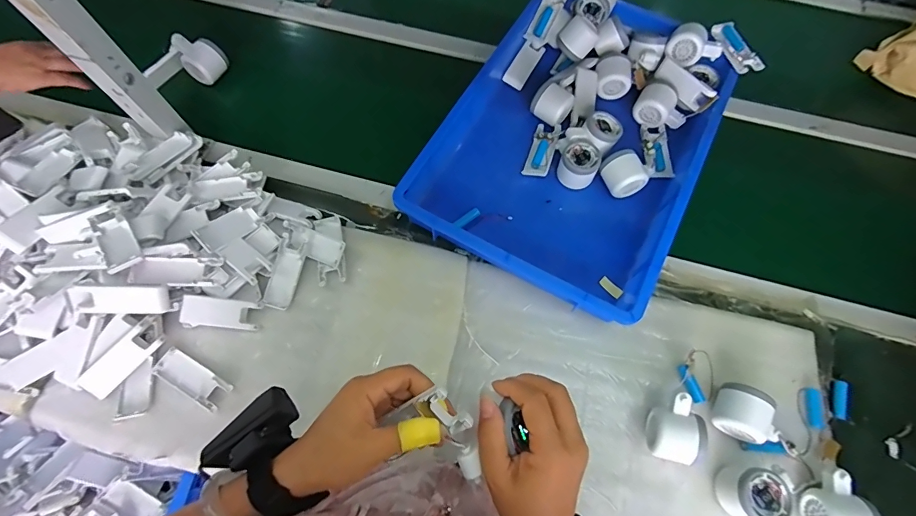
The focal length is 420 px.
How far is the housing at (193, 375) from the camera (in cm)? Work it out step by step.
Edge pixels: (153, 367), (217, 409)
Actual size: about 10.0 cm
Apparent size = sqrt((217 - 153)^2 + (409 - 367)^2) = 77 px
Depth = focal length * actual size / apparent size = 420 * 10.0 / 77 = 54.5 cm
